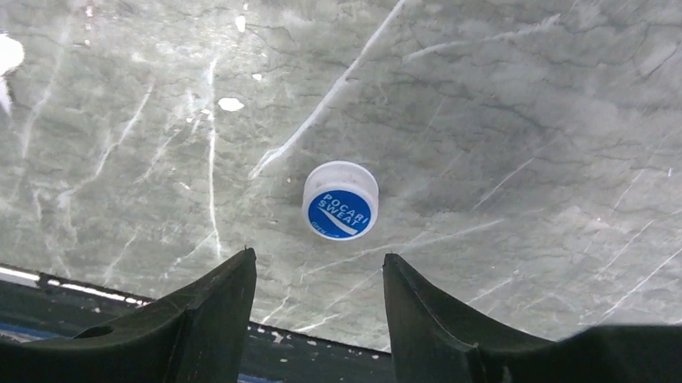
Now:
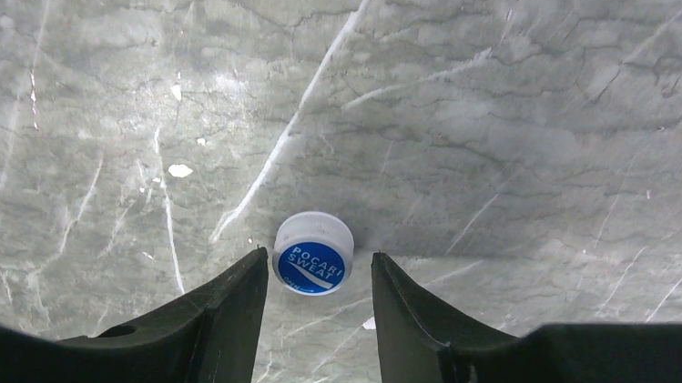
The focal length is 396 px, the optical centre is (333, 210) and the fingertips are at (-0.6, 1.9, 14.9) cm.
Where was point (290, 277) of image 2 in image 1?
[317, 222]
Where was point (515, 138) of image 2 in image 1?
[562, 106]
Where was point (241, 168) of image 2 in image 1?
[293, 108]
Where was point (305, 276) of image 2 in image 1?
[332, 221]
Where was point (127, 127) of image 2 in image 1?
[184, 55]
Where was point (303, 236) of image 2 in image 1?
[335, 185]
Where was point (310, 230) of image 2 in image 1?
[342, 179]
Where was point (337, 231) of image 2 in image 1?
[367, 182]
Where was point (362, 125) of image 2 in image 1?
[420, 78]
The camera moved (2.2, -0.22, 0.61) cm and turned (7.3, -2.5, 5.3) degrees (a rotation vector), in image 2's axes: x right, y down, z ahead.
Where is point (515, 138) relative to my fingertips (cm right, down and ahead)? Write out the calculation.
In image 1: (562, 106)
Lens distortion: small
With the camera's turn undone = (562, 106) rotated by (-7.3, 2.5, -5.3) degrees = (570, 135)
Shift in x = 570 - 515 = 55 px
Pixels from centre = 570 - 333 = 237 px
Depth = (focal length × move right - pixels from centre × move ahead) / shift = (396 × 2.2 - 237 × 0.61) / 55 = (871.2 - 144.57) / 55 = 726.63 / 55 = 13.2 cm
Right of the camera = (x - centre x) × depth / focal length = (515 - 333) × 13.2 / 396 = 6.1 cm
Down from the camera = (y - centre y) × depth / focal length = (138 - 210) × 13.2 / 396 = -2.4 cm
Offset = (right, down, depth) - fingertips = (6.1, -2.4, 13.2) - (-0.6, 1.9, 14.9) = (6.7, -4.3, -1.7) cm
Between the fingers? no
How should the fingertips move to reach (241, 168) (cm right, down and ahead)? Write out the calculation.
In image 1: (293, 108)
Lens distortion: small
With the camera's turn undone = (293, 108) rotated by (-7.3, 2.5, -5.3) degrees = (304, 164)
Shift in x = 304 - 241 = 63 px
Pixels from centre = 304 - 333 = -29 px
Depth = (focal length × move right - pixels from centre × move ahead) / shift = (396 × 2.2 - (-29) × 0.61) / 63 = (871.2 - (-17.69)) / 63 = 888.89 / 63 = 14.1 cm
Right of the camera = (x - centre x) × depth / focal length = (241 - 333) × 14.1 / 396 = -3.3 cm
Down from the camera = (y - centre y) × depth / focal length = (168 - 210) × 14.1 / 396 = -1.5 cm
Offset = (right, down, depth) - fingertips = (-3.3, -1.5, 14.1) - (-0.6, 1.9, 14.9) = (-2.7, -3.4, -0.8) cm
Between the fingers? no
